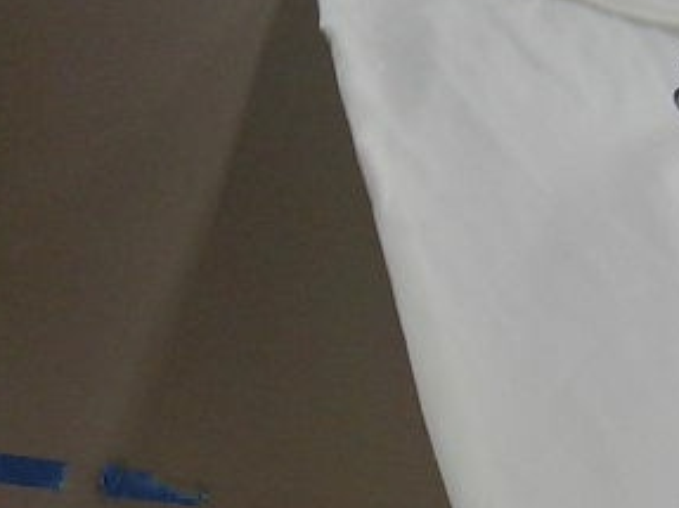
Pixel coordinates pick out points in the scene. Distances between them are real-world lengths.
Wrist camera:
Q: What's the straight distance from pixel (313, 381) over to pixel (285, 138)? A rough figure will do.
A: 90 mm
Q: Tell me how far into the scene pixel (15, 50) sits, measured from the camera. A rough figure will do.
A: 406 mm
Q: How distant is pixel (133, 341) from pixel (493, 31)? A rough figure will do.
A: 168 mm
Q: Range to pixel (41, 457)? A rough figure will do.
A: 390 mm
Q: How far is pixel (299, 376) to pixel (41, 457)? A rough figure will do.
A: 92 mm
